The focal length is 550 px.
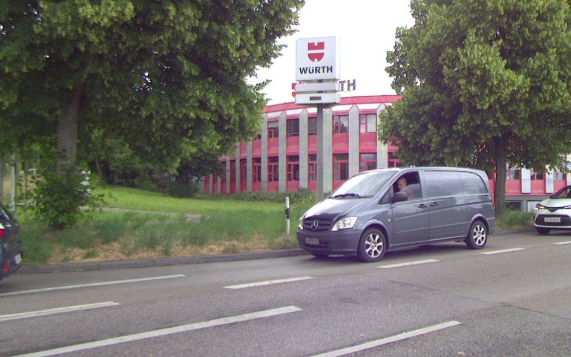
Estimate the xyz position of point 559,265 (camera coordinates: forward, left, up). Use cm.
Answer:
(900, -472, -145)

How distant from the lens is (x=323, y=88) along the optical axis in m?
26.8

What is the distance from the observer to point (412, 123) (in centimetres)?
1855

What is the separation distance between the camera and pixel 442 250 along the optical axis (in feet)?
37.9

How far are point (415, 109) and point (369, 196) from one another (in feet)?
30.3

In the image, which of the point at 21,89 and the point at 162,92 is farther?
the point at 21,89

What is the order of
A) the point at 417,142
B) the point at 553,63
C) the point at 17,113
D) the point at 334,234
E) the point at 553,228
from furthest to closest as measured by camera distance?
the point at 417,142, the point at 553,228, the point at 553,63, the point at 17,113, the point at 334,234

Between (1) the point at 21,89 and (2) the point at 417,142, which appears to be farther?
(2) the point at 417,142

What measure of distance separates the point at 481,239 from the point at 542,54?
7408 millimetres

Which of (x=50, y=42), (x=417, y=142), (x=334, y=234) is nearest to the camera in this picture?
(x=334, y=234)

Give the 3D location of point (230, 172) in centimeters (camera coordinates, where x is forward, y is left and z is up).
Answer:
(5019, 486, 57)

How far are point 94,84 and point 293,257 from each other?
5435mm

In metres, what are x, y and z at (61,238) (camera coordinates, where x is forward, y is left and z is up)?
(11.39, 4.39, -1.15)

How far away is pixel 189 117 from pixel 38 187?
330 centimetres

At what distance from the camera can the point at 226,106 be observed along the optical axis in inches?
478

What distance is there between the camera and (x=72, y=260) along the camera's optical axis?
422 inches

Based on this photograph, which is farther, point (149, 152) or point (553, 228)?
point (553, 228)

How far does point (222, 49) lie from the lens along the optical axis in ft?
36.8

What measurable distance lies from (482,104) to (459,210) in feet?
17.6

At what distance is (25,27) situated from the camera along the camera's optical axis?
1081cm

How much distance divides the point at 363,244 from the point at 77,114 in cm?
735

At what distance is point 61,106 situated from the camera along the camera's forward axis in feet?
41.5

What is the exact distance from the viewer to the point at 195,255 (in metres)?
11.3
